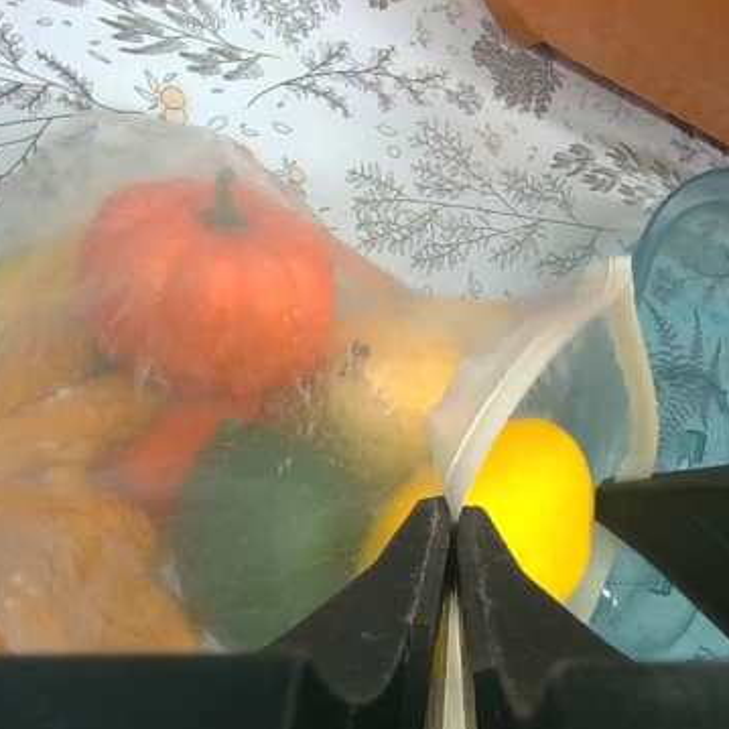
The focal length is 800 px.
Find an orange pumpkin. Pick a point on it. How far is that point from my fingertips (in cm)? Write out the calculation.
Where the fingertips would meet: pixel (452, 522), depth ≈ 14.9 cm
Orange pumpkin: pixel (206, 277), depth ≈ 25.1 cm
Forward = object depth − fingertip depth = 25.1 − 14.9 = 10.2 cm
Right of the fingertips ≈ -7.9 cm
Down from the fingertips ≈ -6.5 cm
Distance = √(forward² + right² + down²) = √(10.2² + (-7.9)² + (-6.5)²) = 14.4 cm
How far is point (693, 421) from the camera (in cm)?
50.9
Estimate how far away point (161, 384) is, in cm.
25.4
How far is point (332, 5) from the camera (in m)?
0.395
